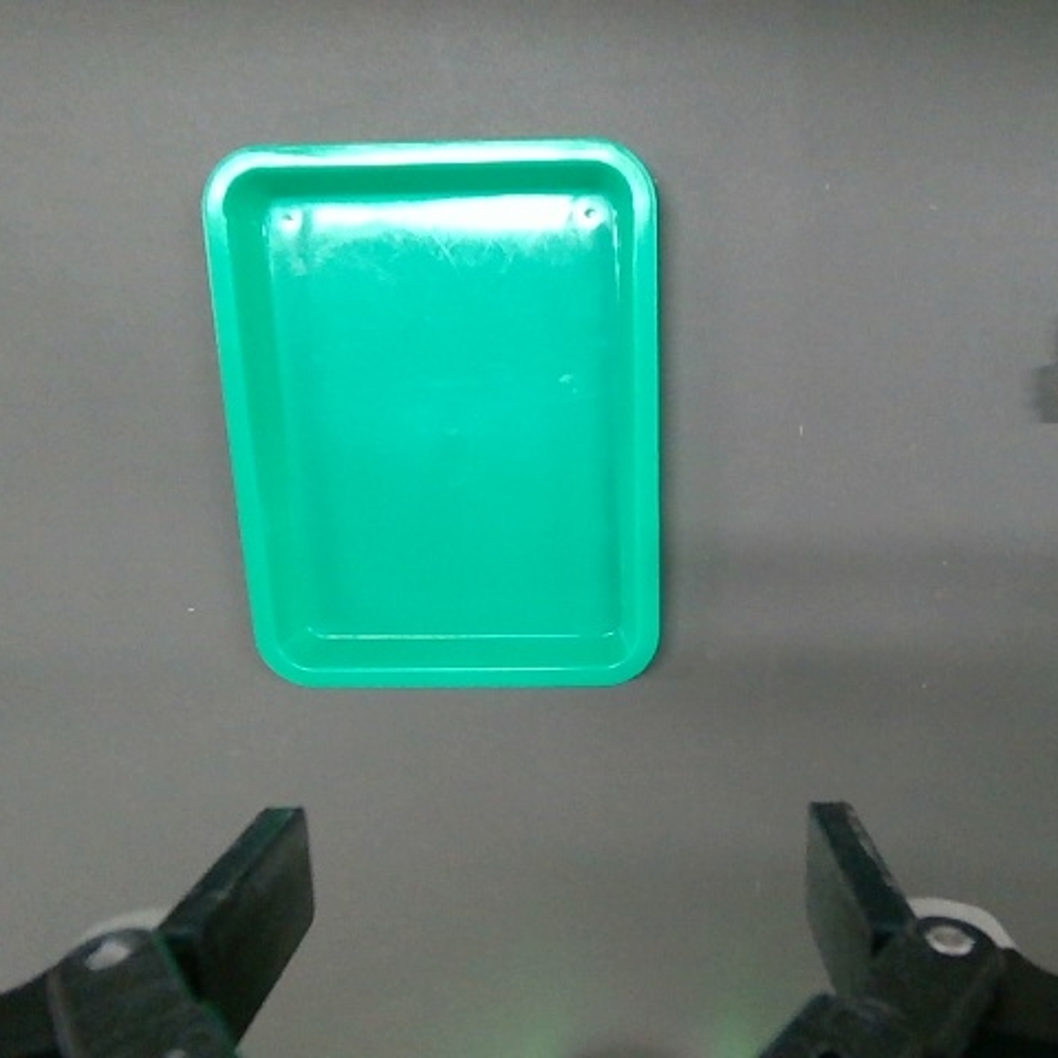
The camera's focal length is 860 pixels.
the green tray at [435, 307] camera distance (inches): 21.0
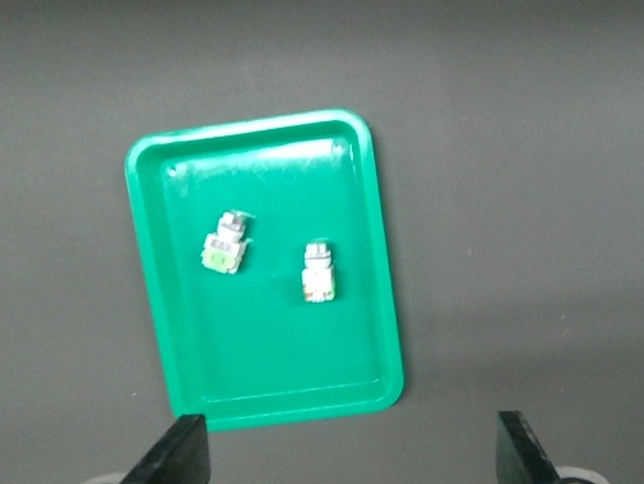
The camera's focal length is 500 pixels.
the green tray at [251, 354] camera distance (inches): 22.8
